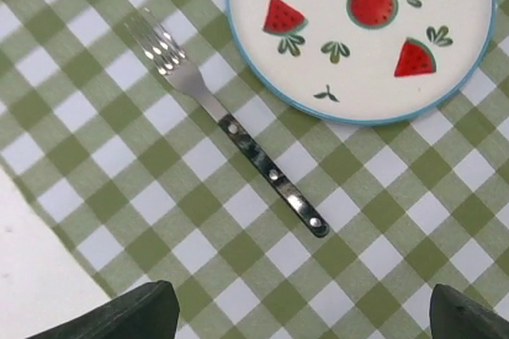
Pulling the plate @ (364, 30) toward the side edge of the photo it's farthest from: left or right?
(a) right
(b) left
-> b
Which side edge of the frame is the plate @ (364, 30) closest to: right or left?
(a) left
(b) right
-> b
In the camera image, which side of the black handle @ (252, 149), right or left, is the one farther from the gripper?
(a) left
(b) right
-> a
